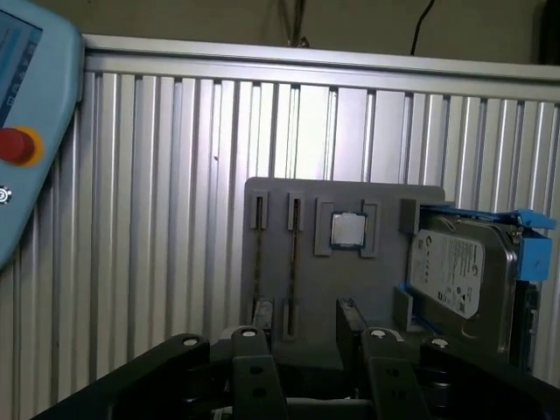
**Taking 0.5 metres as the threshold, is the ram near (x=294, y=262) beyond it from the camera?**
No.

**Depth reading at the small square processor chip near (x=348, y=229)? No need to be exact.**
The small square processor chip near (x=348, y=229) appears at a camera distance of 0.34 metres.

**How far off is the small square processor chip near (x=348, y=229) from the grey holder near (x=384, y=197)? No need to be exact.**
The straight-line distance between the grey holder near (x=384, y=197) and the small square processor chip near (x=348, y=229) is 0.05 metres.

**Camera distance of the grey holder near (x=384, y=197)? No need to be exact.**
The grey holder near (x=384, y=197) is at a depth of 0.35 metres.

